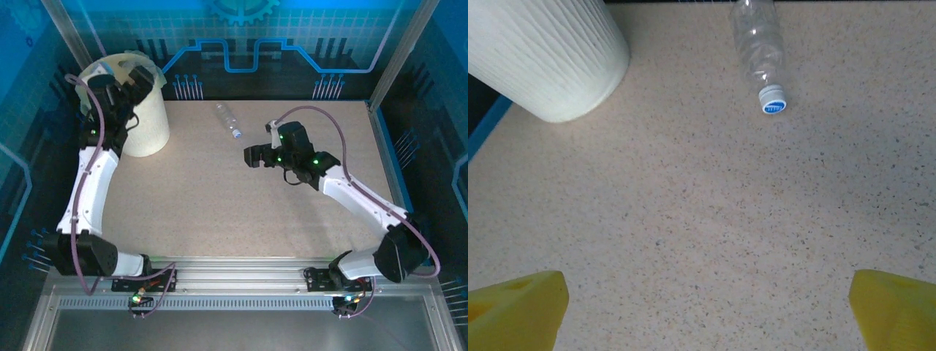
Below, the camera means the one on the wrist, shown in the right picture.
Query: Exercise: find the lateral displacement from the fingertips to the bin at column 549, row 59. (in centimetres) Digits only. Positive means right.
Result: -22.1
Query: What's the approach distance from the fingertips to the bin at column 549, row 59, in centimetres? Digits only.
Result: 36.5
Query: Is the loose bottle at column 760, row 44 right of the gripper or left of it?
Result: right
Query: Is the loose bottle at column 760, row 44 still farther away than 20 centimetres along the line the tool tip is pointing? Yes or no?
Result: yes
